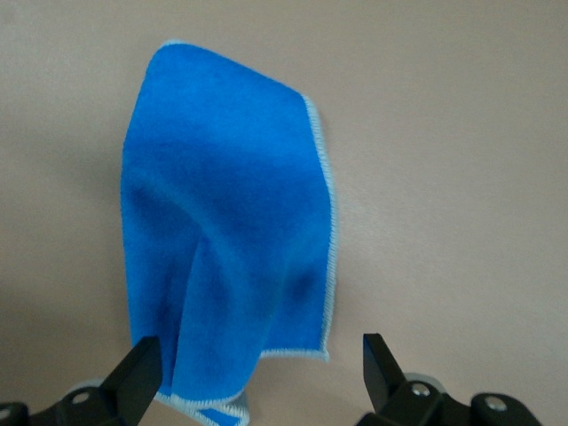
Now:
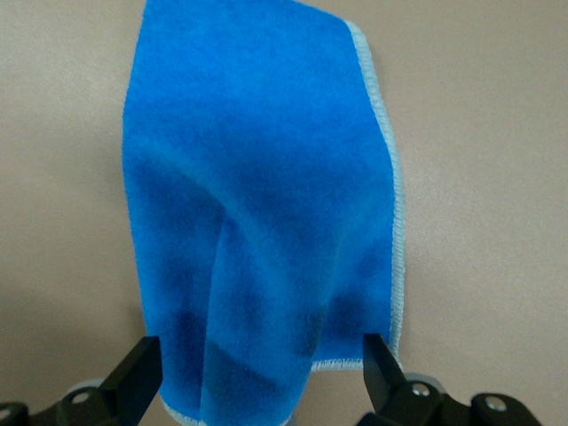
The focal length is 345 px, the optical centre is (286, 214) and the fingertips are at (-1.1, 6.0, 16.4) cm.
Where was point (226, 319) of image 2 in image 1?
[198, 315]
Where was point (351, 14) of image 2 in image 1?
[308, 90]
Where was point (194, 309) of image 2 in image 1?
[170, 306]
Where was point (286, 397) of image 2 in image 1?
[241, 373]
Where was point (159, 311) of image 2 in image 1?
[142, 306]
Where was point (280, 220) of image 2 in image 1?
[244, 243]
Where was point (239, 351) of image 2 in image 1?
[207, 339]
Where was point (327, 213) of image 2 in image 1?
[280, 239]
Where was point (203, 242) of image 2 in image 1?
[181, 253]
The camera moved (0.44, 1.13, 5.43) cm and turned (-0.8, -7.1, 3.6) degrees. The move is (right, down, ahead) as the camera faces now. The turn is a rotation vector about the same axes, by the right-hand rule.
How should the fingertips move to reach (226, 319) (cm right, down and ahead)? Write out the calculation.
Same point in image 1: (198, 315)
Lens distortion: small
With the camera's turn undone = (198, 315) rotated by (0.8, 7.1, -3.6) degrees = (249, 311)
Parallax in x = 249 - 226 = 23 px
Pixels from centre = 249 - 286 = -37 px
Depth = (focal length · move right - pixels from centre · move ahead) / parallax = (345 · 0.44 - (-37) · 5.43) / 23 = (151.8 - (-200.91)) / 23 = 352.71 / 23 = 15.3 cm
Right of the camera = (x - centre x) · depth / focal length = (226 - 286) · 15.3 / 345 = -2.7 cm
Down from the camera = (y - centre y) · depth / focal length = (319 - 214) · 15.3 / 345 = 4.7 cm
Offset = (right, down, depth) - fingertips = (-2.7, 4.7, 15.3) - (-1.1, 6.0, 16.4) = (-1.6, -1.3, -1.1) cm
Would the fingertips close on that exact spot? maybe
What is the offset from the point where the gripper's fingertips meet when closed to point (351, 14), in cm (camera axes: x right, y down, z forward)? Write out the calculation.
Same point in image 1: (308, 90)
Lens distortion: small
With the camera's turn undone = (308, 90) rotated by (0.8, 7.1, -3.6) degrees = (343, 80)
Parallax in y = 80 - 14 = 66 px
Pixels from centre = 80 - 214 = -134 px
Depth = (focal length · move down - pixels from centre · move ahead) / parallax = (345 · 1.13 - (-134) · 5.43) / 66 = (389.85 - (-727.62)) / 66 = 1117.47 / 66 = 16.9 cm
Right of the camera ≈ 3.3 cm
Down from the camera ≈ -9.9 cm
Offset = (right, down, depth) - fingertips = (3.3, -9.9, 16.9) - (-1.1, 6.0, 16.4) = (4.4, -15.9, 0.5) cm
Would the fingertips close on that exact spot? no
